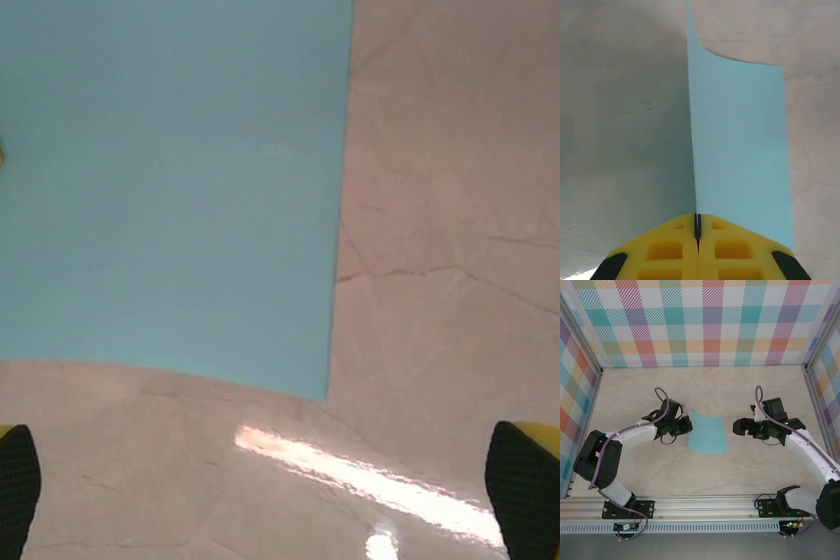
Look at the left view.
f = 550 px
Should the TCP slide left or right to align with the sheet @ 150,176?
Left
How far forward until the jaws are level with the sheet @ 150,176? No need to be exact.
Approximately 21 centimetres
